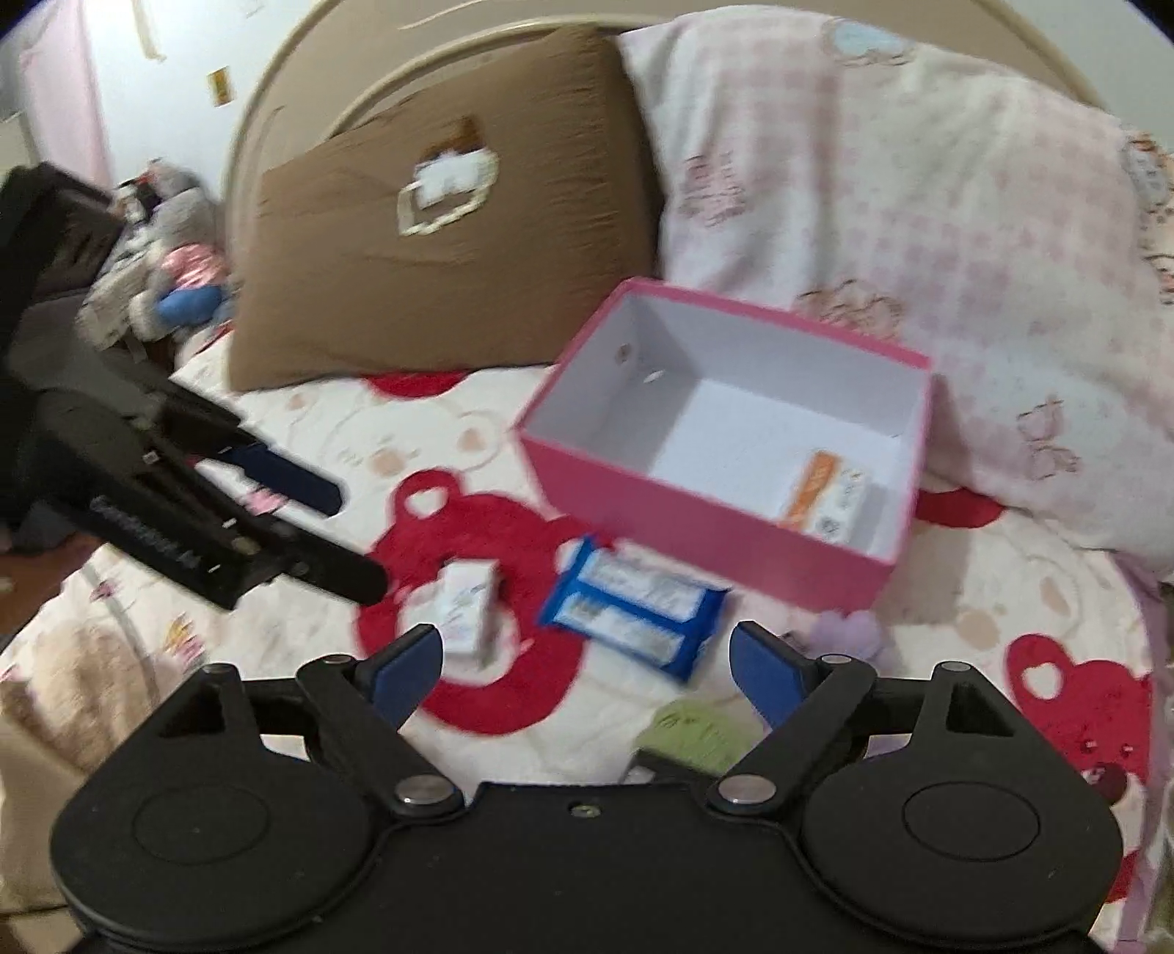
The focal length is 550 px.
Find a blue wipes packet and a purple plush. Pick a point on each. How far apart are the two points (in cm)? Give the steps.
Blue wipes packet: at (635, 605), depth: about 40.0 cm
Purple plush: at (851, 635), depth: about 33.0 cm
Gap across the image: about 14.3 cm
Depth gap = 40.0 - 33.0 = 7.0 cm
Total distance = sqrt(gap across the image^2 + depth gap^2) = sqrt(14.3^2 + 7.0^2) = 15.9 cm
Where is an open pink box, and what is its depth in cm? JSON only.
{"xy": [697, 499], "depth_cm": 34.0}
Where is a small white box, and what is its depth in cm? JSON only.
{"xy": [469, 605], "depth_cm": 42.0}
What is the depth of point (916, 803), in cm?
4.8
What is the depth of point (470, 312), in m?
0.552
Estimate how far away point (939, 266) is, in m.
0.343
